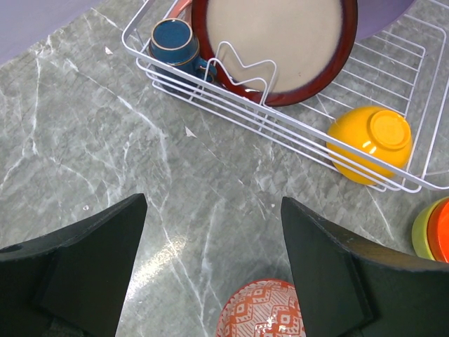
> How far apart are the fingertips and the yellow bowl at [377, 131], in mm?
278 millimetres
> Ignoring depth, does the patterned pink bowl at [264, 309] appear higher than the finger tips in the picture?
no
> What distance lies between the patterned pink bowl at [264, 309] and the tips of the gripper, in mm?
197 millimetres
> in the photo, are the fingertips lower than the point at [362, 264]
no
